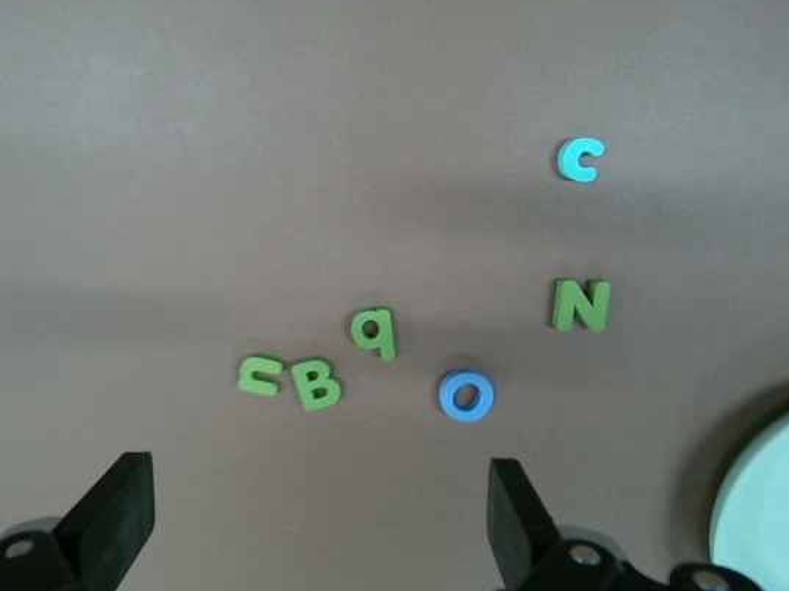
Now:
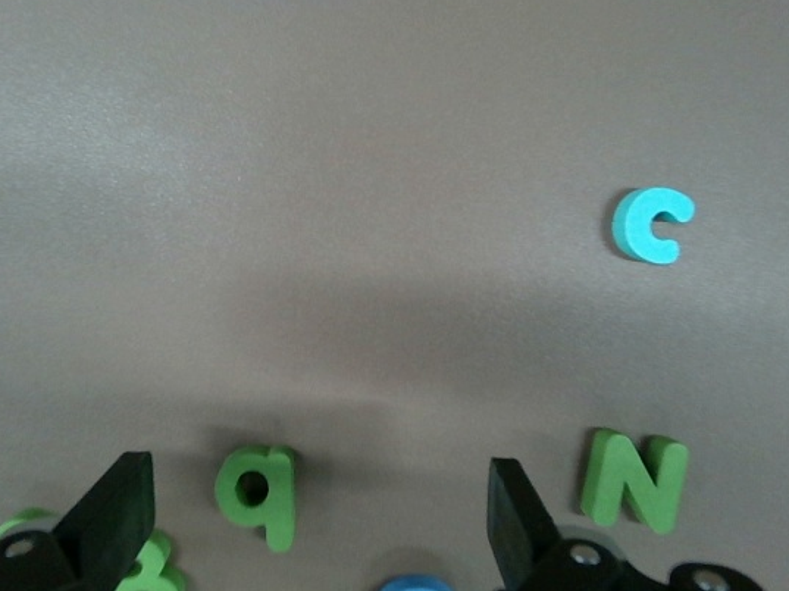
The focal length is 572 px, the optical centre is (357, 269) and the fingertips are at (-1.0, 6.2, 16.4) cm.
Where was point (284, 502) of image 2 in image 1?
[388, 334]
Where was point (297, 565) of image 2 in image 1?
[398, 366]
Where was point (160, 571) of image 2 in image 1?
[328, 376]
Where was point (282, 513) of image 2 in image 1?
[388, 340]
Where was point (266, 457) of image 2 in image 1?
[376, 312]
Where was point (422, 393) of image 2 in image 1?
[456, 269]
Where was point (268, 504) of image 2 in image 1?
[379, 337]
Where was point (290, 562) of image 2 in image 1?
[394, 365]
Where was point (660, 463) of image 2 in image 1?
[594, 293]
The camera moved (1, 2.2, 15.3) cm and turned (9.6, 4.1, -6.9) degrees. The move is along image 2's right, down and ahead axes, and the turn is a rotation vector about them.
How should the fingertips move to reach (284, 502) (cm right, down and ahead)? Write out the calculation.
Match in image 1: (388, 334)
Lens distortion: small
With the camera's turn undone = (388, 334) rotated by (-9.6, -4.1, 6.9) degrees = (333, 435)
Disparity in y = 435 − 502 = -67 px
Pixels from centre = 435 − 269 = 166 px
Depth = (focal length × move down − pixels from centre × move ahead) ÷ disparity = (572 × 2.2 − 166 × 15.3) ÷ (-67) = (1258.4 − 2539.8) ÷ (-67) = -1281.4 ÷ (-67) = 19.1 cm
Right of the camera = (x − centre x) × depth ÷ focal length = (284 − 357) × 19.1 ÷ 572 = -2.4 cm
Down from the camera = (y − centre y) × depth ÷ focal length = (502 − 269) × 19.1 ÷ 572 = 7.8 cm
Offset = (right, down, depth) − fingertips = (-2.4, 7.8, 19.1) − (-1.0, 6.2, 16.4) = (-1.4, 1.6, 2.7) cm
Between the fingers? no
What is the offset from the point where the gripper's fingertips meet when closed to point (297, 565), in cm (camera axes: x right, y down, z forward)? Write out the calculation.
Match in image 1: (398, 366)
Lens distortion: small
With the camera's turn undone = (398, 366) rotated by (-9.6, -4.1, 6.9) degrees = (340, 470)
Disparity in y = 470 − 565 = -95 px
Pixels from centre = 470 − 269 = 201 px
Depth = (focal length × move down − pixels from centre × move ahead) ÷ disparity = (572 × 2.2 − 201 × 15.3) ÷ (-95) = (1258.4 − 3075.3) ÷ (-95) = -1816.9 ÷ (-95) = 19.1 cm
Right of the camera = (x − centre x) × depth ÷ focal length = (297 − 357) × 19.1 ÷ 572 = -2.0 cm
Down from the camera = (y − centre y) × depth ÷ focal length = (565 − 269) × 19.1 ÷ 572 = 9.9 cm
Offset = (right, down, depth) − fingertips = (-2.0, 9.9, 19.1) − (-1.0, 6.2, 16.4) = (-1.0, 3.7, 2.7) cm
Between the fingers? no
